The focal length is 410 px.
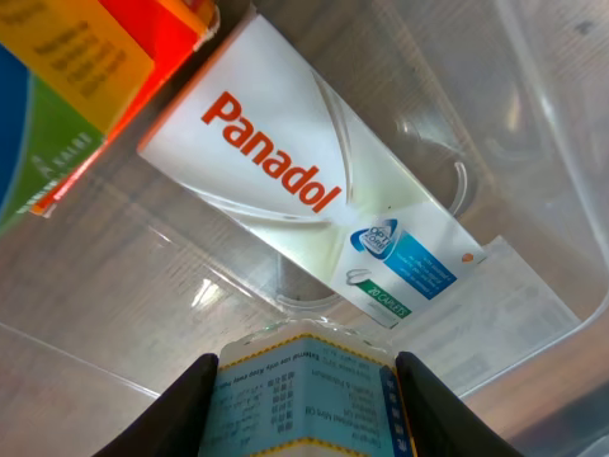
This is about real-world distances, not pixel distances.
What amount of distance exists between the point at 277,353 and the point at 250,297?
0.11 meters

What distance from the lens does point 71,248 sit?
0.543 ft

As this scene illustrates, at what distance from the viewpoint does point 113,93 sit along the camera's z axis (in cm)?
6.5

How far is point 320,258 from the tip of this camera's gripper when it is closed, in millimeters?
59

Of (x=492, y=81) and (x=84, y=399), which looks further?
(x=84, y=399)

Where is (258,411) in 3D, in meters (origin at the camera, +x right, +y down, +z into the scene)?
(-0.008, 0.032, 0.072)

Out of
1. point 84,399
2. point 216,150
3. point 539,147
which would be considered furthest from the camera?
point 84,399

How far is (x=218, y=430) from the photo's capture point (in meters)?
0.07

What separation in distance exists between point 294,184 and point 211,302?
0.09 meters

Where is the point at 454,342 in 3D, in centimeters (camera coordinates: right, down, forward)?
(5.8, 4.3, 15.6)

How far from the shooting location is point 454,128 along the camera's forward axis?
6.27 inches

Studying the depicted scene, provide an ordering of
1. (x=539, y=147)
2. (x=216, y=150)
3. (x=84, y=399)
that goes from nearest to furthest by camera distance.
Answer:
(x=216, y=150), (x=539, y=147), (x=84, y=399)

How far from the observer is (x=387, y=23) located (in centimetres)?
13.5

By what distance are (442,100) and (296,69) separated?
6.7 centimetres

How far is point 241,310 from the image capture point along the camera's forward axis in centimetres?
19.7

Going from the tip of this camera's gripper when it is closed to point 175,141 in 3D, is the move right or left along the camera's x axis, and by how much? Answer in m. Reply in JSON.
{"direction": "left", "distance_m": 0.038}

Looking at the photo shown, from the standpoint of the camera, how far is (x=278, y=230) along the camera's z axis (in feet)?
0.46

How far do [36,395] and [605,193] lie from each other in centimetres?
29.7

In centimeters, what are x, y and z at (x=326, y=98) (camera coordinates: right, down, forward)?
(0.6, -3.7, 11.9)

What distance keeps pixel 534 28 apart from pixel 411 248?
8.8 cm

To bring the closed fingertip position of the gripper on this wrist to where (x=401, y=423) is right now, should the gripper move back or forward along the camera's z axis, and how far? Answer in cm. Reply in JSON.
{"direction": "back", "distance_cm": 2.0}

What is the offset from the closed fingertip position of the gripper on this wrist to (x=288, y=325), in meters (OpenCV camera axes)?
(-0.004, -0.014, -0.008)

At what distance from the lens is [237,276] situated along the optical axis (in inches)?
7.28

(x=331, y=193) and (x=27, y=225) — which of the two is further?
(x=27, y=225)

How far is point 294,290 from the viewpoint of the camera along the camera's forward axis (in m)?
0.19

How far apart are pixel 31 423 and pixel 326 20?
248 millimetres

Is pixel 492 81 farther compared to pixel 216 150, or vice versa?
pixel 492 81
